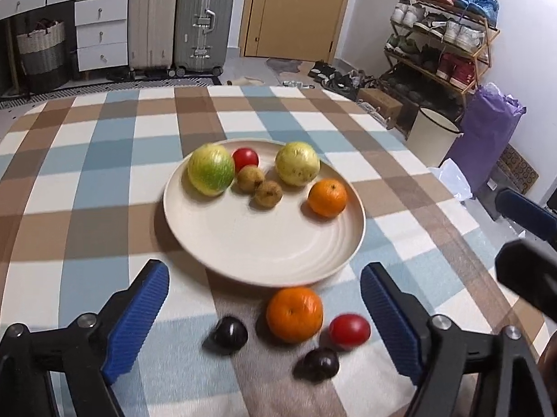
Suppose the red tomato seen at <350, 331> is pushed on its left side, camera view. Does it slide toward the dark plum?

no

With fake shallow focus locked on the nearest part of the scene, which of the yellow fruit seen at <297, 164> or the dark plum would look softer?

the yellow fruit

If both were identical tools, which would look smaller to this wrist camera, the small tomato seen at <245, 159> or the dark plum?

the small tomato

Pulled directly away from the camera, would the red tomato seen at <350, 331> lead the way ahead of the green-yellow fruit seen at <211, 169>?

no

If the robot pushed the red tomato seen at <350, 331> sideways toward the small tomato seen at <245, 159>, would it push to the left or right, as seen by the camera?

left

